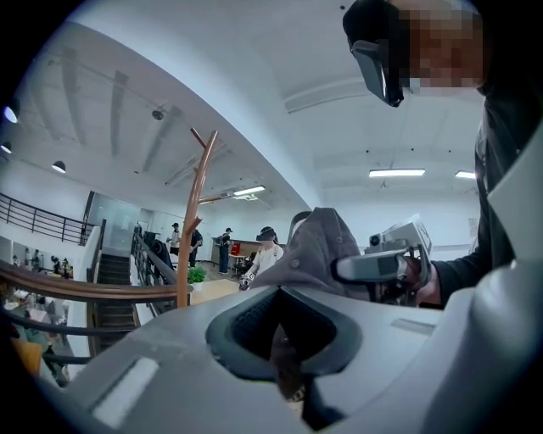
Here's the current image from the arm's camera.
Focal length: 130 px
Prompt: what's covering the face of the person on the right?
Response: blocky pixelation

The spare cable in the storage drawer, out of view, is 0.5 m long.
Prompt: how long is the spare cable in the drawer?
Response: The spare cable is 0.5 m long.

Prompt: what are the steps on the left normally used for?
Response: walking between floor levels

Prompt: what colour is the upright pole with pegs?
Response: The pole is reddish-brown.

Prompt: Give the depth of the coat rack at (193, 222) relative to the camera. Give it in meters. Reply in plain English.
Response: 0.42 m.

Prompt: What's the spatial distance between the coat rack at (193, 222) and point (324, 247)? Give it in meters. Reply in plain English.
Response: Close to 0.45 m.

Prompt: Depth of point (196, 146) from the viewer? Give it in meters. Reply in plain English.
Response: Depth: 2.83 m.

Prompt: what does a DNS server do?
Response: It translates domain names into IP addresses.

